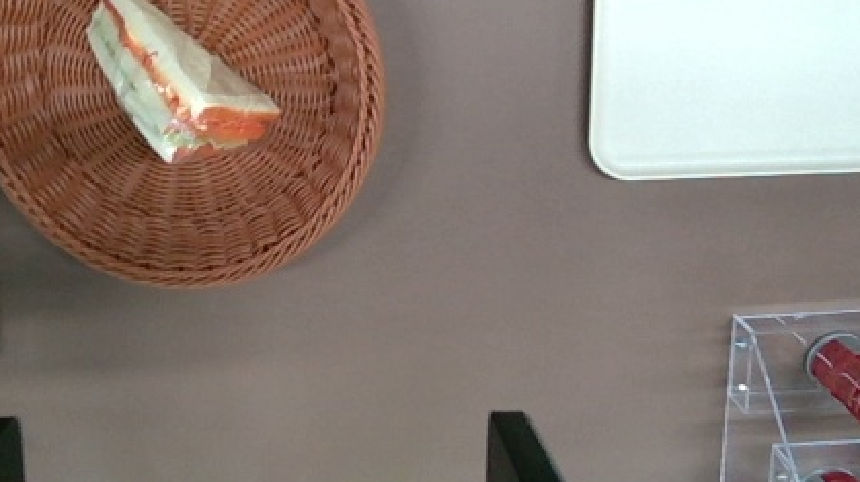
Q: Report the horizontal and vertical correction that brings the gripper in line with the sandwich located at (183, 97). Round it. Spell it out.
A: four inches to the left, one inch up
Q: How far forward must the end effector still travel before its fingertips come level with the sandwich located at (183, 97)? Round it. Spell it out.
A: thirteen inches
